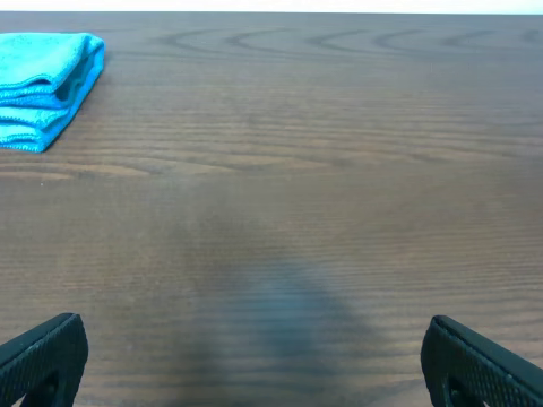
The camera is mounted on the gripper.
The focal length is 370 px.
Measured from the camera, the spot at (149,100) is 37 cm away.
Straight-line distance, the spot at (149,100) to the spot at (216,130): 9 cm.
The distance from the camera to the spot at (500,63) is 50 cm.
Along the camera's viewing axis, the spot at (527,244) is 29 cm out.
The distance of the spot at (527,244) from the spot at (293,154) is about 20 cm.
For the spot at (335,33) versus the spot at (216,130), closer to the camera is the spot at (216,130).
